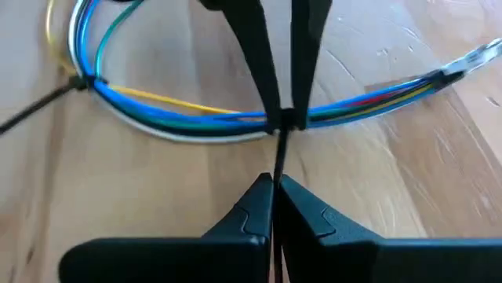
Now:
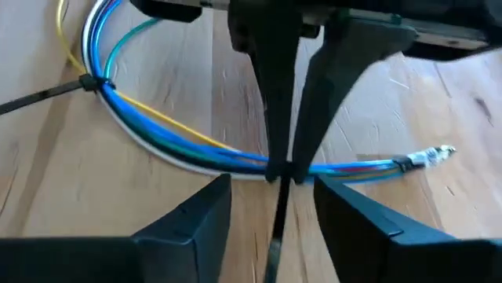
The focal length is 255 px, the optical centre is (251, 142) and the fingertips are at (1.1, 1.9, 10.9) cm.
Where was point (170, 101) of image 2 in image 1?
[159, 81]
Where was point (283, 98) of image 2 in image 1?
[257, 45]
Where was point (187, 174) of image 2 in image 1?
[187, 146]
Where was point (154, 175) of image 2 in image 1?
[154, 154]
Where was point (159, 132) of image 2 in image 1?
[154, 113]
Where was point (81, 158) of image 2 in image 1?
[87, 156]
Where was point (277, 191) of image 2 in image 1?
[276, 144]
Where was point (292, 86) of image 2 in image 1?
[266, 31]
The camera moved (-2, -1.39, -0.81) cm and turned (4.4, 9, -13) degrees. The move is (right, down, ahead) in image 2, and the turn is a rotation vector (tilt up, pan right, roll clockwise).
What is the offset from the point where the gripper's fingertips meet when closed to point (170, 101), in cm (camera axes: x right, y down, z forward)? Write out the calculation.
Same point in image 1: (159, 81)
Lens distortion: small
Without the rotation = (159, 81) rotated by (-4.4, -9, 13) degrees = (128, 73)
Disparity in x = 128 - 170 = -42 px
Pixels from centre = 128 - 251 = -123 px
Depth = (focal length * move right - pixels from centre * move ahead) / disparity = (255 * (-2) - (-123) * (-0.81)) / (-42) = (-510 - 99.63) / (-42) = -609.63 / (-42) = 14.5 cm
Right of the camera = (x - centre x) * depth / focal length = (170 - 251) * 14.5 / 255 = -4.6 cm
Down from the camera = (y - centre y) * depth / focal length = (101 - 142) * 14.5 / 255 = -2.3 cm
Offset = (right, down, depth) - fingertips = (-4.6, -2.3, 14.5) - (1.1, 1.9, 10.9) = (-5.7, -4.2, 3.6) cm
If I closed now, would that point be between the fingertips? no
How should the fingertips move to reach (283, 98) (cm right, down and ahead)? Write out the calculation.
Same point in image 1: (257, 45)
Lens distortion: small
Without the rotation = (257, 45) rotated by (-4.4, -9, 13) degrees = (237, 66)
Disparity in x = 237 - 283 = -46 px
Pixels from centre = 237 - 251 = -14 px
Depth = (focal length * move right - pixels from centre * move ahead) / disparity = (255 * (-2) - (-14) * (-0.81)) / (-46) = (-510 - 11.34) / (-46) = -521.34 / (-46) = 11.3 cm
Right of the camera = (x - centre x) * depth / focal length = (283 - 251) * 11.3 / 255 = 1.4 cm
Down from the camera = (y - centre y) * depth / focal length = (98 - 142) * 11.3 / 255 = -1.9 cm
Offset = (right, down, depth) - fingertips = (1.4, -1.9, 11.3) - (1.1, 1.9, 10.9) = (0.3, -3.8, 0.4) cm
If I closed now, would that point be between the fingertips? no
